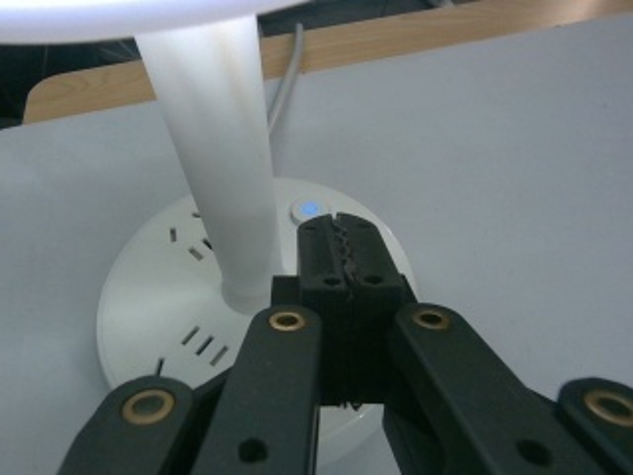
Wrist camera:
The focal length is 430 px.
The surface at [495, 416] is how far from the camera?

roughly 0.053 m

What is the distance between the camera and the surface at [311, 32]?

roughly 0.365 m

Judging from the image, how far is the stem at [218, 149] from the surface at [20, 353]?

roughly 0.143 m

What's the distance from my viewpoint to the stem at [218, 149]?

roughly 0.092 m

The surface at [167, 22] and the surface at [20, 353]: which of them is farther from the lens?

the surface at [20, 353]

am i right that the surface at [335, 54] is further from camera than the surface at [68, 410]

yes

